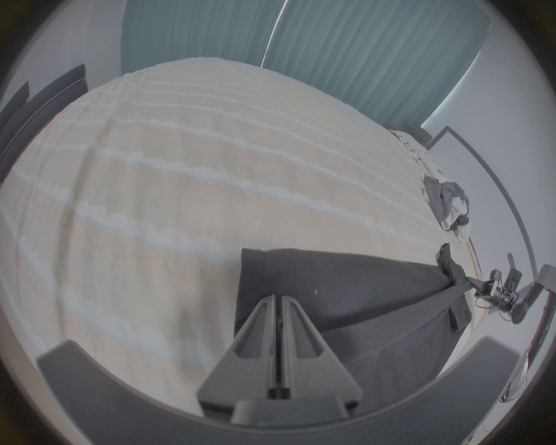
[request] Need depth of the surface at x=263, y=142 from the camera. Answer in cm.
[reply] roughly 20.9 centimeters
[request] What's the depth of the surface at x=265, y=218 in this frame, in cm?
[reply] roughly 14.4 centimeters
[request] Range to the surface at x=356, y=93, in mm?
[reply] roughly 1008 millimeters
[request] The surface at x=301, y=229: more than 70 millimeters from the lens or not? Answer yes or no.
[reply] yes
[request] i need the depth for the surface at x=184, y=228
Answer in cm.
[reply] roughly 11.2 centimeters
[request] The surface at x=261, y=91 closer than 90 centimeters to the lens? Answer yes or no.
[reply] yes
